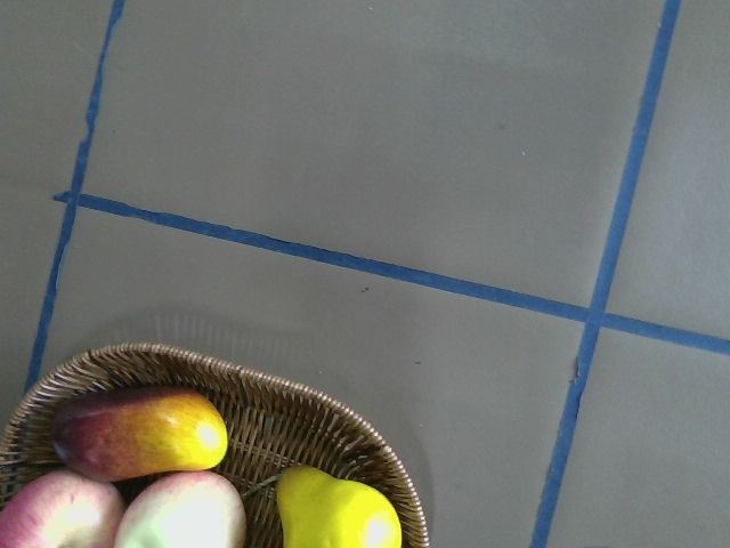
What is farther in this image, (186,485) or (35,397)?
(35,397)

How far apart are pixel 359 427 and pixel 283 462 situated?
0.262ft

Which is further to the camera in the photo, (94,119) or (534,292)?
(94,119)

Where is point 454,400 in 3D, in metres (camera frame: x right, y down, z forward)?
(0.062, 0.091, 0.374)

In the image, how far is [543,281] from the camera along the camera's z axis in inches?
14.43

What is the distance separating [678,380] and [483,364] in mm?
129

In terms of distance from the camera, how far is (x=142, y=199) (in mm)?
407

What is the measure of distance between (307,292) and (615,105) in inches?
9.91

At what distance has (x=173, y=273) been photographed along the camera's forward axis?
0.402 meters

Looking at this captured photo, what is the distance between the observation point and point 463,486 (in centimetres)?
37.3

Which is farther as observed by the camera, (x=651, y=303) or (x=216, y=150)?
(x=216, y=150)

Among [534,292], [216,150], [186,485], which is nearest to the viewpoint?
[186,485]

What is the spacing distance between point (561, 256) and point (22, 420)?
396 mm

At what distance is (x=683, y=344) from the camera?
1.164 ft

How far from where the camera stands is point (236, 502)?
35.2cm

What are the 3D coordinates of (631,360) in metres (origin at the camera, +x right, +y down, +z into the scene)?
(0.180, 0.060, 0.359)

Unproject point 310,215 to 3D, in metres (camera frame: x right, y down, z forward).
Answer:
(-0.041, -0.042, 0.389)

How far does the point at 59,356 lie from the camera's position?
414 millimetres

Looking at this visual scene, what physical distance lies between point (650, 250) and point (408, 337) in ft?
0.573

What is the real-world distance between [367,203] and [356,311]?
3.09 inches

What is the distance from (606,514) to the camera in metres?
0.361

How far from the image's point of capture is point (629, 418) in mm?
359

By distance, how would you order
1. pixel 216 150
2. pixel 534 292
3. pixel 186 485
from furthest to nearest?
1. pixel 216 150
2. pixel 534 292
3. pixel 186 485
